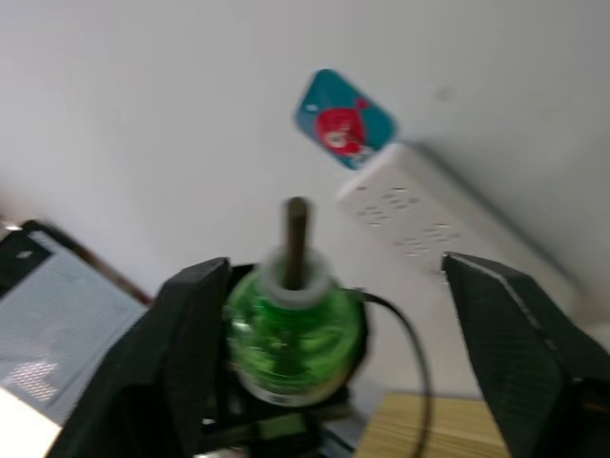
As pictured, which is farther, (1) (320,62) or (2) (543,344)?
(1) (320,62)

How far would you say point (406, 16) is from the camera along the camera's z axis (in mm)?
232

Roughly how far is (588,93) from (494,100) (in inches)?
1.98

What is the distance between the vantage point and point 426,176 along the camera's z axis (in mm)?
278

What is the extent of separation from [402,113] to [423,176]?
50 mm

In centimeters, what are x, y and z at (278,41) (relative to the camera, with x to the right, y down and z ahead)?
(-2.1, -14.9, 29.4)

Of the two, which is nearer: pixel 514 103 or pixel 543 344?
pixel 543 344

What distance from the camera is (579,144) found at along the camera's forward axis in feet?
0.771

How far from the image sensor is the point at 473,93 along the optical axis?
246mm

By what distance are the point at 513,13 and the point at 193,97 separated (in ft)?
1.011

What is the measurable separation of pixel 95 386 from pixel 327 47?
272 millimetres

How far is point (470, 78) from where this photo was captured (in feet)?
0.789

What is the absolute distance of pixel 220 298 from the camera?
0.314 ft

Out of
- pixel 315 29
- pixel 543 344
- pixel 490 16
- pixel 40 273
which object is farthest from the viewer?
pixel 40 273

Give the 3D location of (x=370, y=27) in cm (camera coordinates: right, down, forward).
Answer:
(4.4, -13.5, 24.8)

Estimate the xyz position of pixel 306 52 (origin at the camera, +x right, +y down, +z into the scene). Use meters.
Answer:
(0.001, -0.137, 0.288)

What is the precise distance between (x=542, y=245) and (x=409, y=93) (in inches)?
6.32

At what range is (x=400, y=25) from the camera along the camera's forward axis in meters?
0.238

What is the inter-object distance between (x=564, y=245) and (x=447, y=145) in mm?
120

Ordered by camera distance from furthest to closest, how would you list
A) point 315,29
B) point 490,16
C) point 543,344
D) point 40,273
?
point 40,273 → point 315,29 → point 490,16 → point 543,344

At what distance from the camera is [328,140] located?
12.78 inches

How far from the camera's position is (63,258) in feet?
3.662

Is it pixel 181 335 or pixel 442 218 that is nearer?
pixel 181 335
